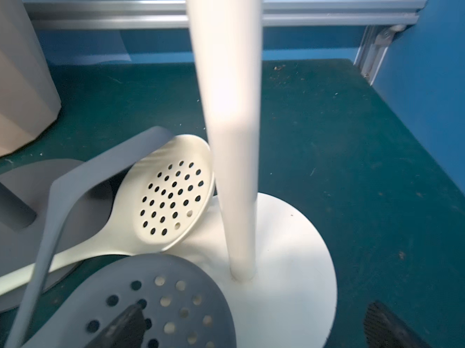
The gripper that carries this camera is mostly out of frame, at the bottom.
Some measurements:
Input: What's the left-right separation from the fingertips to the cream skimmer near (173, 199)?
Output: Just about 6.1 cm to the left.
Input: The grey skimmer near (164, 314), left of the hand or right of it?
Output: Going by the photo, left.
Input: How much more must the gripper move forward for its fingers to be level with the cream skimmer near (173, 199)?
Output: I'd say 10.1 cm.
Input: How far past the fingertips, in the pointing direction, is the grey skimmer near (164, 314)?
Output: About 2.3 cm along the axis.
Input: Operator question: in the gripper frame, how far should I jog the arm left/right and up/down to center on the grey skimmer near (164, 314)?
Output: Go 4.6 cm to the left and 3.0 cm down.
